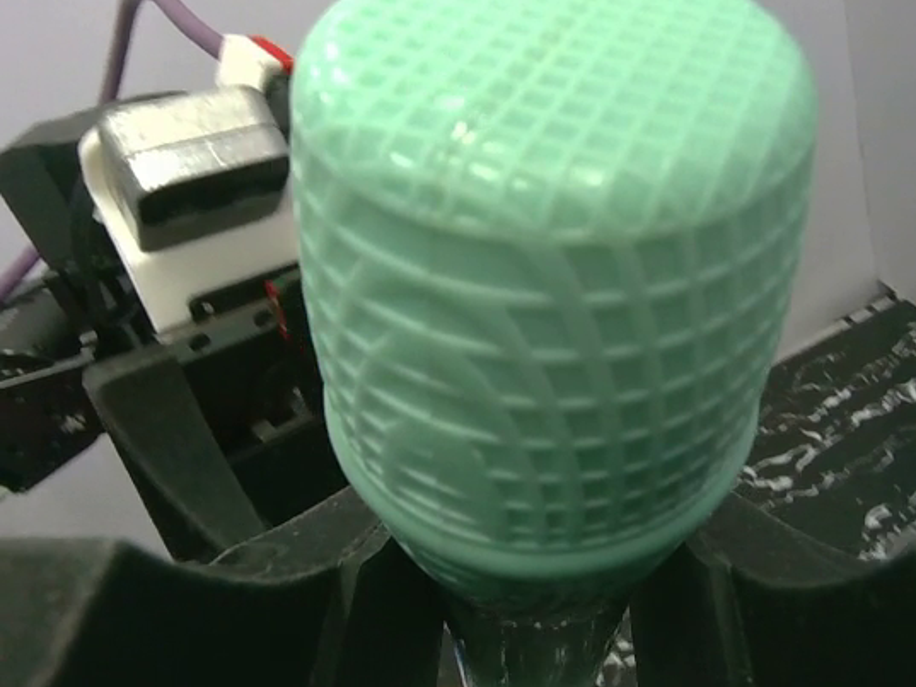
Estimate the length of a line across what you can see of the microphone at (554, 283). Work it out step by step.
True span ≈ 4.7 cm
Edge pixels: (303, 271), (789, 296)
Span in the image = √((789 − 303)² + (296 − 271)²) = 487 px
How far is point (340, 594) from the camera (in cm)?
6.1
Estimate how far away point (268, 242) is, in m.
0.212
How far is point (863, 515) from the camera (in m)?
0.586
